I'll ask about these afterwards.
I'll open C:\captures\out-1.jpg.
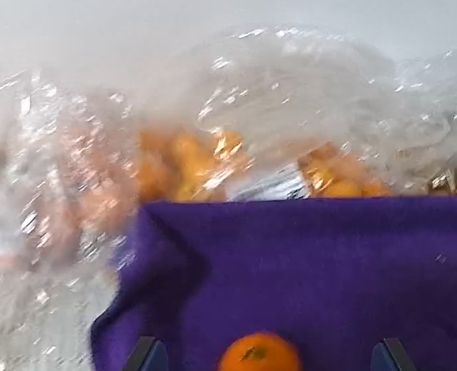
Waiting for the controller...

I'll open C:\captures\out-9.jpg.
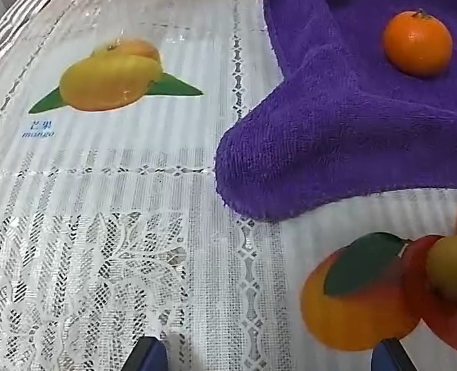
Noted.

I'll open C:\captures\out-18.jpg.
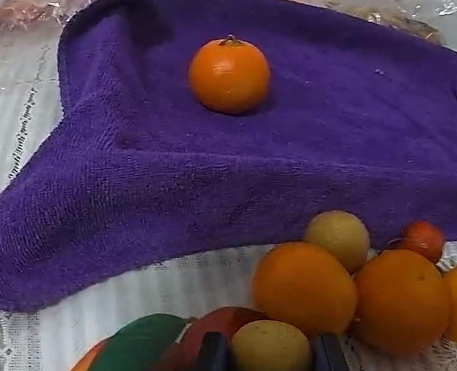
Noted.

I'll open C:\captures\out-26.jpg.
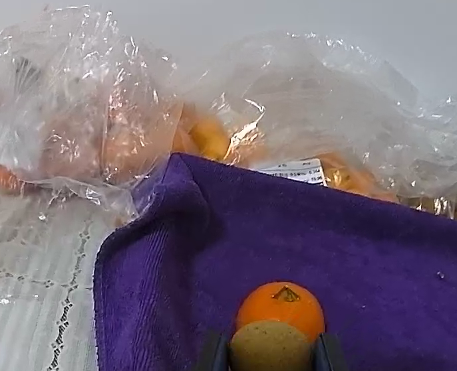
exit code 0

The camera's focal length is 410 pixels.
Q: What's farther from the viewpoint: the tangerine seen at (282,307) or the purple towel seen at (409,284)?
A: The purple towel.
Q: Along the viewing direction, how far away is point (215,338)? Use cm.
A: Roughly 10.7 centimetres.
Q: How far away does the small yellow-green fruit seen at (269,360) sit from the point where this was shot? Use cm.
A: Roughly 10.3 centimetres.
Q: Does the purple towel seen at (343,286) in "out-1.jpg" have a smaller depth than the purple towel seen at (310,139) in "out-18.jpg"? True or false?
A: False.
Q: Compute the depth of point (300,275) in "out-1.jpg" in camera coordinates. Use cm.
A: Roughly 26.5 centimetres.
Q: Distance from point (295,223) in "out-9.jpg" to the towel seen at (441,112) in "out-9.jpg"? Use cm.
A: Roughly 7.6 centimetres.
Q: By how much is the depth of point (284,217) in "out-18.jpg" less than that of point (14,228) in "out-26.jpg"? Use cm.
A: 7.2 centimetres.
